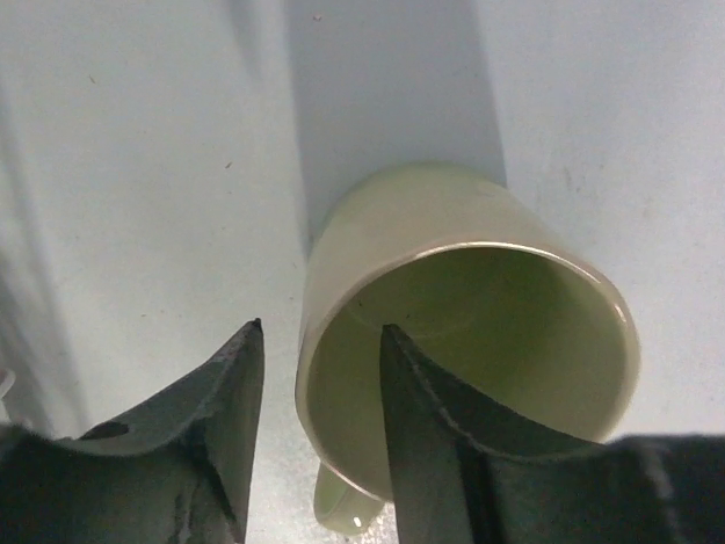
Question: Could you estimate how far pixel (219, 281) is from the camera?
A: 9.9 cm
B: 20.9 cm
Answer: B: 20.9 cm

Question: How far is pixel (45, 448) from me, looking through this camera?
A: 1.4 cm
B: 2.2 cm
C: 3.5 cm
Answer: C: 3.5 cm

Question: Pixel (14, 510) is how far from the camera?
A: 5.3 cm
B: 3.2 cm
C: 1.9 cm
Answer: B: 3.2 cm

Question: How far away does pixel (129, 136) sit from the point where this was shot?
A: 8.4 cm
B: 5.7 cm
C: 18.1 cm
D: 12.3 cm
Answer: C: 18.1 cm

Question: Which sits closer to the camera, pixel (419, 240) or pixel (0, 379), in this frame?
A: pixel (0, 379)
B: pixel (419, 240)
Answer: B: pixel (419, 240)

